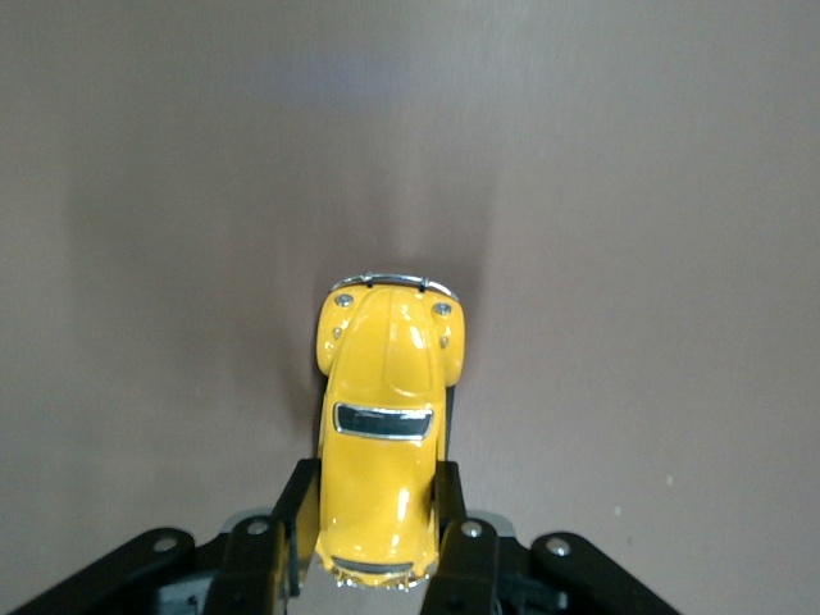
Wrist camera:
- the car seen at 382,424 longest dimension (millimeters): 100
